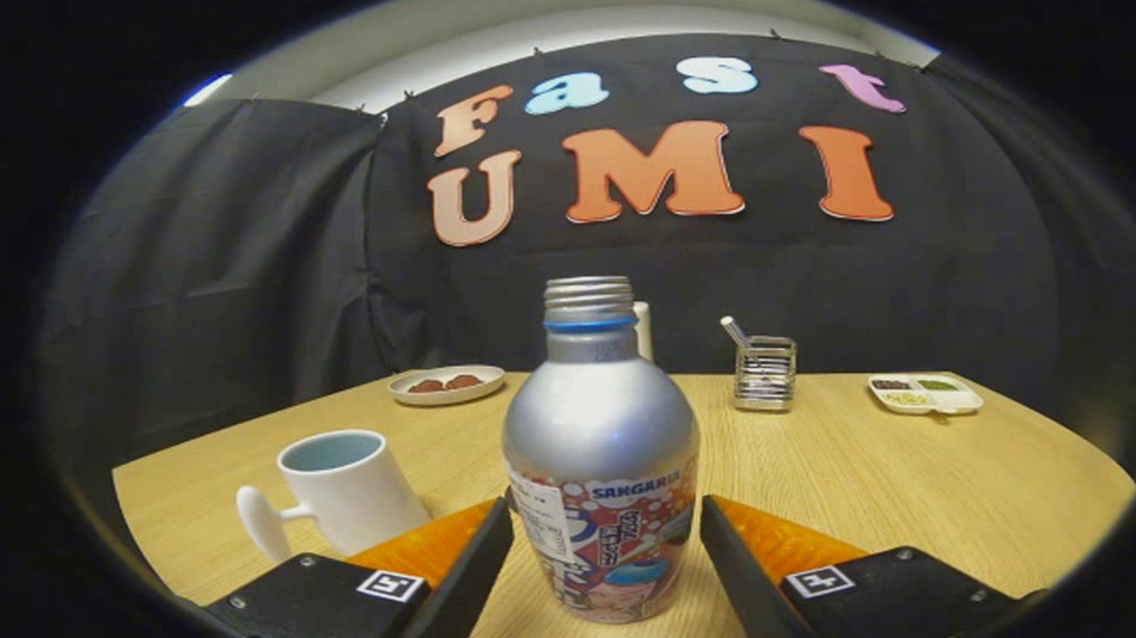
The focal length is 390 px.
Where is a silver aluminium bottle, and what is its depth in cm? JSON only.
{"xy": [602, 464], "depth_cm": 11.6}
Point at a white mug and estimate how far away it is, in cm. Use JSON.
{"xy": [344, 500], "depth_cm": 18.1}
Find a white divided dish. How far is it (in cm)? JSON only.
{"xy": [924, 393], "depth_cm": 40.8}
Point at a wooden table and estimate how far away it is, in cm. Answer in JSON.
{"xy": [895, 476], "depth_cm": 25.9}
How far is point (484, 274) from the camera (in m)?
0.95
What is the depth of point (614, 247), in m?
0.82
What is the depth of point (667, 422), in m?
0.12
